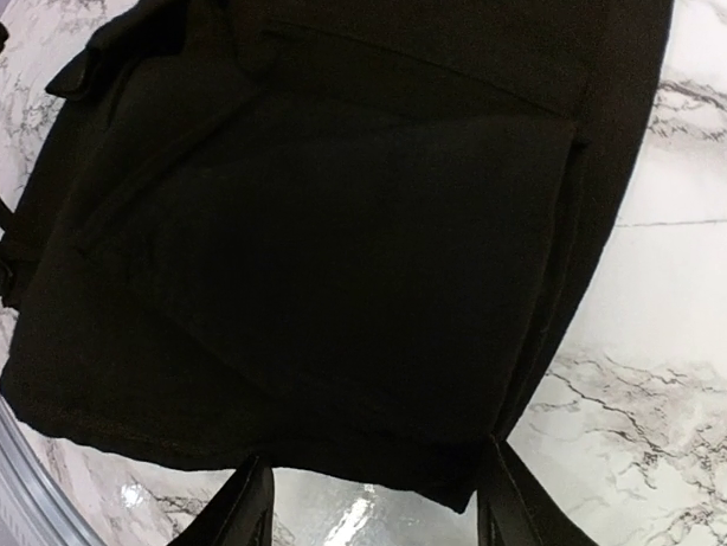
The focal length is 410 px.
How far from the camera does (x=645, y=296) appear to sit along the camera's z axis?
104mm

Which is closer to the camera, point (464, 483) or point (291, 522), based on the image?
point (464, 483)

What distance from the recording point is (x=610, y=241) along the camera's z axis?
10.9cm

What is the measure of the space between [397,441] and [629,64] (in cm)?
14.2

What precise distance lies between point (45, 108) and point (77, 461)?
0.24 meters

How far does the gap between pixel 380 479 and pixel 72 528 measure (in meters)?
0.22

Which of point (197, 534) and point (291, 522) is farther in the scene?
point (291, 522)

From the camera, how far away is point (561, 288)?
105 mm

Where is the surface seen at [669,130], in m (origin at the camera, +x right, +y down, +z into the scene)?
(0.102, -0.047, 0.103)

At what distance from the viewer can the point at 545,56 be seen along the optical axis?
0.11m

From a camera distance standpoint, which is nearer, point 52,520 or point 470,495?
point 470,495

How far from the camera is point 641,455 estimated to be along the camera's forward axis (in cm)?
9.9

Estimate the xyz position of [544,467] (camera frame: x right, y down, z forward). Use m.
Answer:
(0.056, 0.060, 0.109)

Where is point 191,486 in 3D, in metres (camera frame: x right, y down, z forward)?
(-0.073, 0.091, 0.147)

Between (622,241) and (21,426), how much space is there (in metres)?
0.35

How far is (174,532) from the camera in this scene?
149mm

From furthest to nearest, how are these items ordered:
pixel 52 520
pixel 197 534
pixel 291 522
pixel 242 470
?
1. pixel 52 520
2. pixel 291 522
3. pixel 242 470
4. pixel 197 534

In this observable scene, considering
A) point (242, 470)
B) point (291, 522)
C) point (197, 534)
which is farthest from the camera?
point (291, 522)

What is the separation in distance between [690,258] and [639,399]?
47 mm

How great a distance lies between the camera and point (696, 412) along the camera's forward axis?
9.4 cm

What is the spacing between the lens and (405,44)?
0.12m

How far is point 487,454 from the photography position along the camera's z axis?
95 millimetres

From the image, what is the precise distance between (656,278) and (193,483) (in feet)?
0.62
